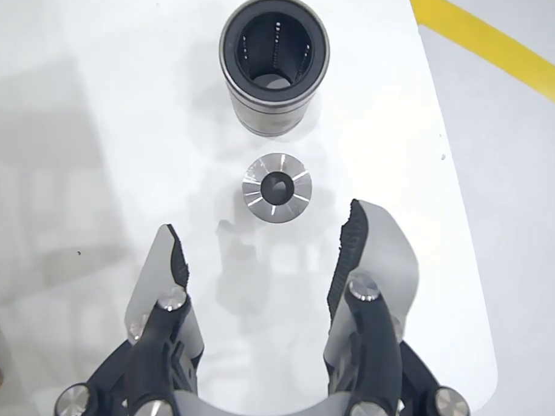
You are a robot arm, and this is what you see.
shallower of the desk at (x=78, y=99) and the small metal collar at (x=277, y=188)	The small metal collar
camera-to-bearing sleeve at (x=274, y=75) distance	197 mm
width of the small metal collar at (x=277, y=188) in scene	37 mm
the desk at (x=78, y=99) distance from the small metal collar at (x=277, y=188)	161 mm
